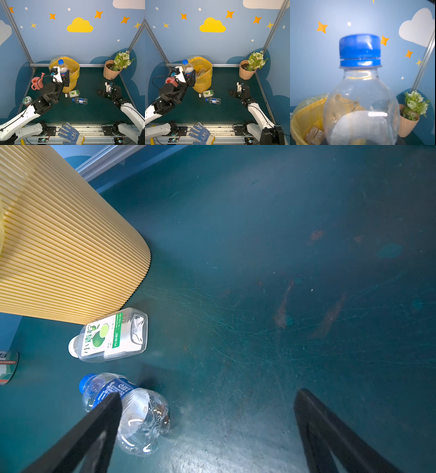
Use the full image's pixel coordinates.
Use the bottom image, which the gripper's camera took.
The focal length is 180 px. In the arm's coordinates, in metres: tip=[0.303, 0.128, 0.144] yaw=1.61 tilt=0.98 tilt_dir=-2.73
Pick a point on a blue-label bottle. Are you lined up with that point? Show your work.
Blue-label bottle: at (133, 409)
Where the gripper would land if lowered straight down: (258, 391)
Error right in the image ≈ -0.135 m
Error up in the image ≈ -0.018 m
Image right, in the arm's axes = (cos(yaw), sin(yaw)) = (cos(1.61), sin(1.61)) = (-0.039, 0.999)
Image up, in the arm's axes = (-sin(yaw), cos(yaw)) = (-0.999, -0.039)
Move = error right × image right + error up × image up = -0.135 × (-0.039, 0.999) + (-0.018) × (-0.999, -0.039) = (0.023, -0.134) m
Goal = tip + move = (0.303, 0.128) + (0.023, -0.134) = (0.326, -0.006) m
Distance to move = √(0.023² + (-0.134)²) = 0.136 m
Lined up (within 0.02 m)? 0.136 ≥ 0.02, so no
